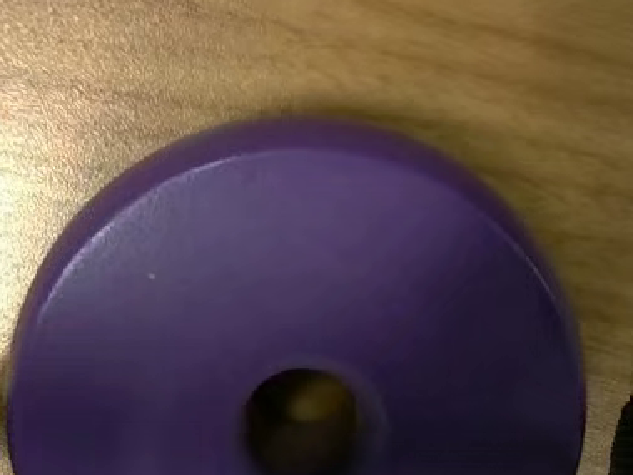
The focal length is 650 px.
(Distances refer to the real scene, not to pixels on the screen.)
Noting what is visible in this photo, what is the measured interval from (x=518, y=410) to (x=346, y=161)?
1.51 inches

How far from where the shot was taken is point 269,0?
3.49 inches

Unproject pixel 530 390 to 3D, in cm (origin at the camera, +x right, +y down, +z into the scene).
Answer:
(2.7, 1.9, 8.3)

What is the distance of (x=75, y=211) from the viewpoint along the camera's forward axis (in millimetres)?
94

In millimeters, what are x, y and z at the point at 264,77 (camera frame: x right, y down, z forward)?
(-7, -23, 91)

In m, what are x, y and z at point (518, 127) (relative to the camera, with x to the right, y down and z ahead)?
(0.029, -0.016, 0.094)

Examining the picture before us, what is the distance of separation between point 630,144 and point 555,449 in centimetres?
4.5

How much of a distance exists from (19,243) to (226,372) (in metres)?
0.039

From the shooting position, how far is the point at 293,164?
7.6 centimetres

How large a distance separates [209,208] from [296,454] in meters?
0.037

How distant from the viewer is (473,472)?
85mm

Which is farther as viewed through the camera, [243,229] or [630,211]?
[630,211]

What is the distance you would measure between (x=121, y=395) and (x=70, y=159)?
1.36 inches

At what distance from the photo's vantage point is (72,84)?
9.0 centimetres

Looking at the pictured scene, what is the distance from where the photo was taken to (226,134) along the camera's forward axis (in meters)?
0.079

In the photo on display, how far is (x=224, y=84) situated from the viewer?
9.1 centimetres

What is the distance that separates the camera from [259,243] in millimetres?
77

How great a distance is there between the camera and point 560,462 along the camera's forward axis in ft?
0.281

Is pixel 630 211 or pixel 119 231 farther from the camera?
pixel 630 211

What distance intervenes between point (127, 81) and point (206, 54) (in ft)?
0.039
